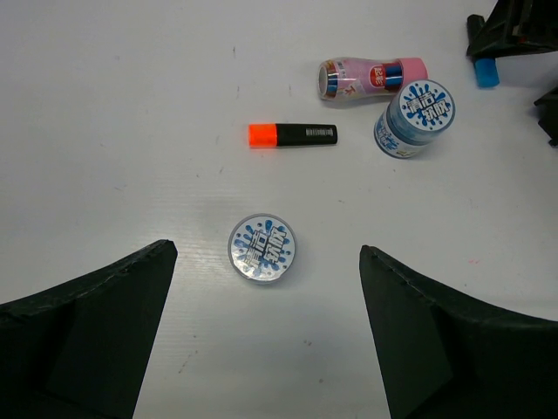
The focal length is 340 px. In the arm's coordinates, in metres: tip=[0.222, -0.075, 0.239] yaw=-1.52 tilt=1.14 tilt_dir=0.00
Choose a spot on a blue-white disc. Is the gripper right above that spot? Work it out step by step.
Blue-white disc: at (262, 242)
Where the gripper would land: (253, 276)
Error right in the image ≈ 0.008 m
Error up in the image ≈ 0.031 m
Image right, in the arm's axes = (cos(yaw), sin(yaw)) = (cos(-1.52), sin(-1.52)) = (0.051, -0.999)
Image up, in the arm's axes = (-sin(yaw), cos(yaw)) = (0.999, 0.051)
Move = error right * image right + error up * image up = 0.008 * (0.051, -0.999) + 0.031 * (0.999, 0.051) = (0.031, -0.006) m
New position = tip + move = (0.222, -0.075) + (0.031, -0.006) = (0.253, -0.081) m
Distance to move = sqrt(0.031^2 + (-0.006)^2) = 0.032 m
Lined up (within 0.02 m)? 0.032 >= 0.02, so no
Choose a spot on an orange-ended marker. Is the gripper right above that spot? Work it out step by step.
Orange-ended marker: at (268, 134)
Where the gripper would land: (253, 276)
Error right in the image ≈ 0.014 m
Error up in the image ≈ 0.161 m
Image right, in the arm's axes = (cos(yaw), sin(yaw)) = (cos(-1.52), sin(-1.52)) = (0.051, -0.999)
Image up, in the arm's axes = (-sin(yaw), cos(yaw)) = (0.999, 0.051)
Move = error right * image right + error up * image up = 0.014 * (0.051, -0.999) + 0.161 * (0.999, 0.051) = (0.162, -0.006) m
New position = tip + move = (0.222, -0.075) + (0.162, -0.006) = (0.384, -0.081) m
Distance to move = sqrt(0.162^2 + (-0.006)^2) = 0.162 m
Lined up (within 0.02 m)? 0.162 >= 0.02, so no
